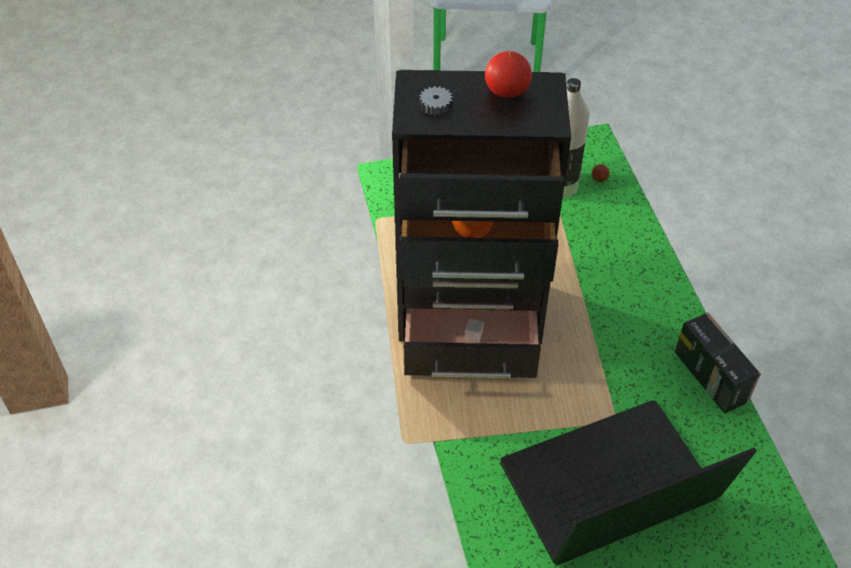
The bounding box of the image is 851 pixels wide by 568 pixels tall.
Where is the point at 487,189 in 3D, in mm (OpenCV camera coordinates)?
(103, -155, 1734)

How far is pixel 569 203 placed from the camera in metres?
2.47

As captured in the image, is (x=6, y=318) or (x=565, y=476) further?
(x=6, y=318)

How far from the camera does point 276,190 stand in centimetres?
381.0

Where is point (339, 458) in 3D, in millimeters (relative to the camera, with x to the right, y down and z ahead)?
(-252, 513, 3100)

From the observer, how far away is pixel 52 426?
317.0 centimetres

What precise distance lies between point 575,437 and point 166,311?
1822 millimetres

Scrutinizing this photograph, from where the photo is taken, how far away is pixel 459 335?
2205mm

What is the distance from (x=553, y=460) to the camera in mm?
2018

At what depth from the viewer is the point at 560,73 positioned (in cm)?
187.0

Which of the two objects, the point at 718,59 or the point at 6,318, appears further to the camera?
the point at 718,59

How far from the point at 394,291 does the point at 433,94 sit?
1.987 feet

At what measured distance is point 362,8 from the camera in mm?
4512

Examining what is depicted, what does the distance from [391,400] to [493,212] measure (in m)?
1.59

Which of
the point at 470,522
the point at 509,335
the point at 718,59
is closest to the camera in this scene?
the point at 470,522

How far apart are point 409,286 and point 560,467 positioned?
0.45 m

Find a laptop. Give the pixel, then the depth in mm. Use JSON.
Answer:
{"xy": [612, 476], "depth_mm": 1995}

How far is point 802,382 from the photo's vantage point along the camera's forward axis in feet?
10.73

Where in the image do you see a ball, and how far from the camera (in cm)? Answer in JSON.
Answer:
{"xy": [600, 173], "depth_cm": 248.6}
